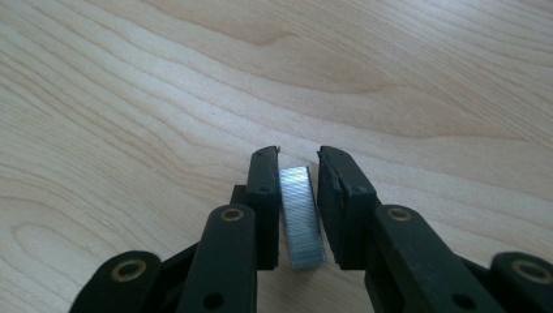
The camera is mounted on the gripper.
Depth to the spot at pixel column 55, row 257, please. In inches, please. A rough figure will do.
About 4 inches.

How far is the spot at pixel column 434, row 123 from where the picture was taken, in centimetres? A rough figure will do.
About 12 centimetres.

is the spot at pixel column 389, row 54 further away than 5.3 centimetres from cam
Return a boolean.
True

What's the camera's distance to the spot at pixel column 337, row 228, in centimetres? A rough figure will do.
About 8 centimetres.

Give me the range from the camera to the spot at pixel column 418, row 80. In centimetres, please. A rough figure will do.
About 12 centimetres.

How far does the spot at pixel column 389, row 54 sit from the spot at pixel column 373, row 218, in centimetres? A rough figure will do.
About 9 centimetres.

